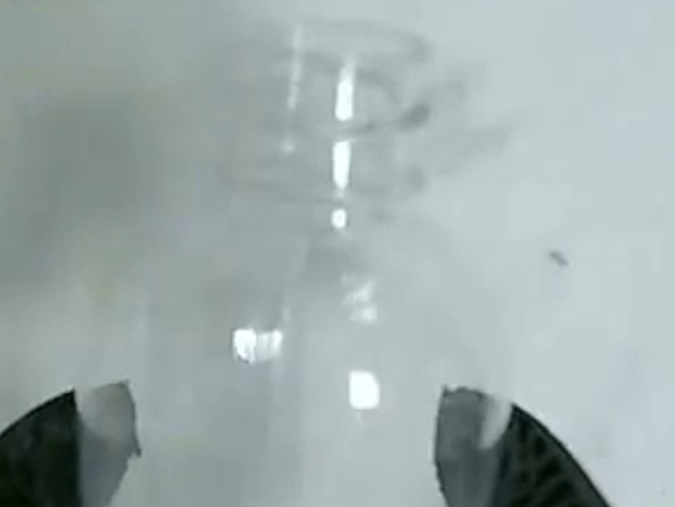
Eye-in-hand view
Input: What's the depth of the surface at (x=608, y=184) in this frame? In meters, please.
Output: About 0.153 m from the camera.
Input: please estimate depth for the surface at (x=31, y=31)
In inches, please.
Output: It's 5.3 in away.
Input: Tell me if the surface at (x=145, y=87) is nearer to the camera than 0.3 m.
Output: yes
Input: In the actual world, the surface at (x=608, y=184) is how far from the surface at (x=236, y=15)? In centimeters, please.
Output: approx 5.8 cm
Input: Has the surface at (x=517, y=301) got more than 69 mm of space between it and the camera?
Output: yes
